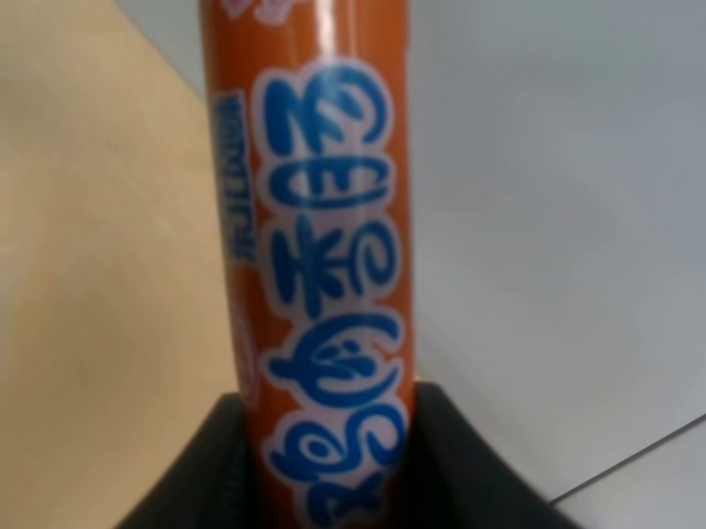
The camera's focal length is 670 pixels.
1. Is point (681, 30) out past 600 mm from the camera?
No
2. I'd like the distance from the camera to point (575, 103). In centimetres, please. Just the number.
34.5
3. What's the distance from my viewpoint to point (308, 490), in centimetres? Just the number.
9.9
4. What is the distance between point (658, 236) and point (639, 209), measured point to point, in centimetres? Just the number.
1.7
